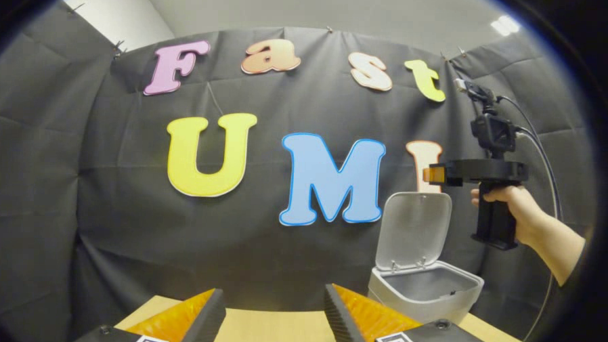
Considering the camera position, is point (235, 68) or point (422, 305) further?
point (235, 68)

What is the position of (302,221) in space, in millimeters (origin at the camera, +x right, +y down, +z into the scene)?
(-3, 187, 687)

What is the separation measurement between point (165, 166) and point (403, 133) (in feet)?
3.043

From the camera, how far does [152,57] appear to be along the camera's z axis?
74.0 cm

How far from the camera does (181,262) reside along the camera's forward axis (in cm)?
61.0

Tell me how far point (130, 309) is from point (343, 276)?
0.937 m

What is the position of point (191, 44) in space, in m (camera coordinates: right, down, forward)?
(-0.504, -0.729, 0.783)

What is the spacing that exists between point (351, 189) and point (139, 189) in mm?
771

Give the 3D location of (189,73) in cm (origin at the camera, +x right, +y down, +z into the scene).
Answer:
(-46.1, -49.4, 75.0)

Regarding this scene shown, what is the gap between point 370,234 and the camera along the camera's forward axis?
73.2cm

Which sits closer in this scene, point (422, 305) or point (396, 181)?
point (422, 305)

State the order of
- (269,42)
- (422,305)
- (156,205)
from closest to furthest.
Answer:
(422,305) < (156,205) < (269,42)

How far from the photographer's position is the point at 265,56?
81.3cm

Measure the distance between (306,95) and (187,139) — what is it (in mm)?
478

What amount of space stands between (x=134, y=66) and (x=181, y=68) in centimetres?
30.9

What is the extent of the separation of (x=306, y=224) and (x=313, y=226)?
28mm

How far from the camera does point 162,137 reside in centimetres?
67.6

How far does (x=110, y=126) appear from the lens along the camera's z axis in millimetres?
644

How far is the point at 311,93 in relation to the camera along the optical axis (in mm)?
794

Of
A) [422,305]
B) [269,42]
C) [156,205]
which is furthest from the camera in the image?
[269,42]

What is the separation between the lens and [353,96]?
2.677 feet

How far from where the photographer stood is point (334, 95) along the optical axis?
806 mm
